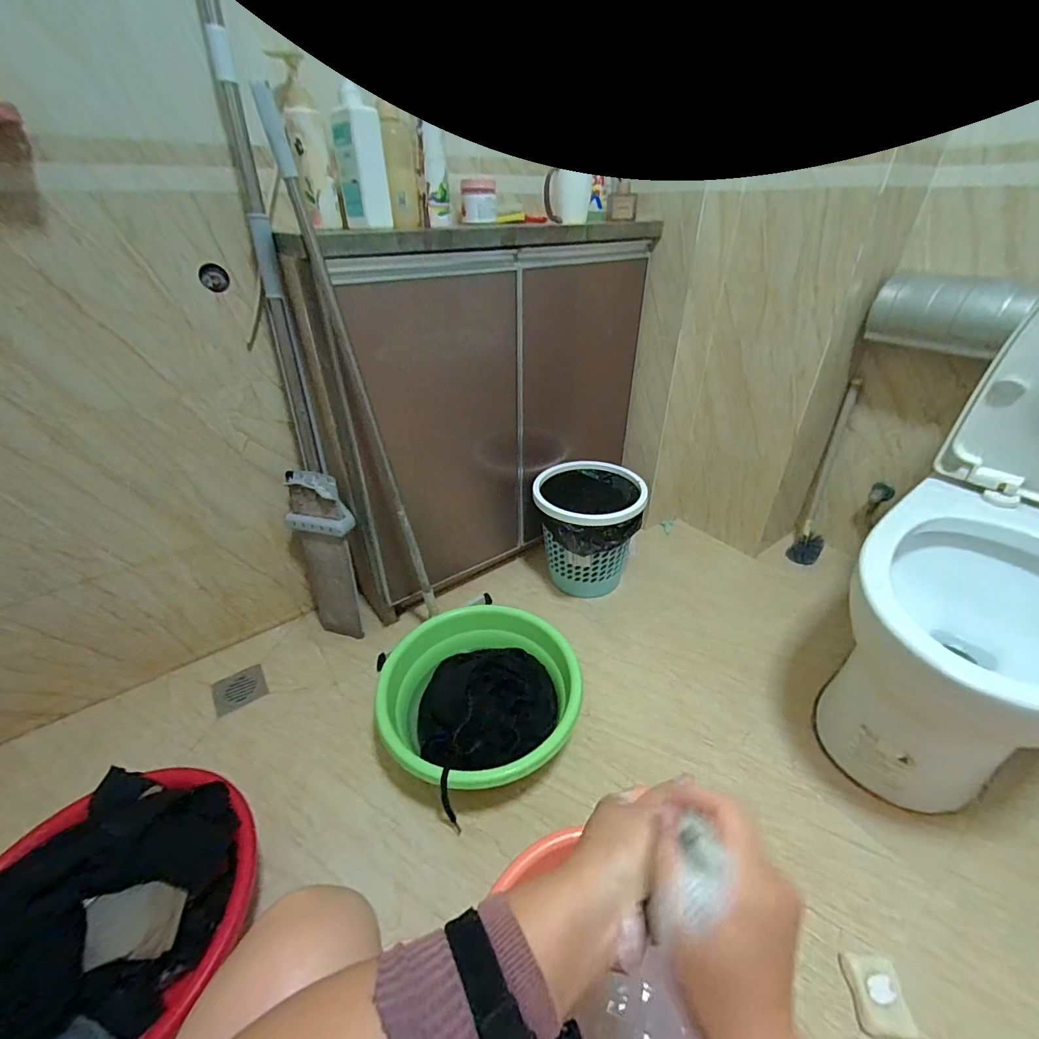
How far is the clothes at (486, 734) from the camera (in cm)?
84.3
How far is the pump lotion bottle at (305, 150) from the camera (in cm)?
71.5
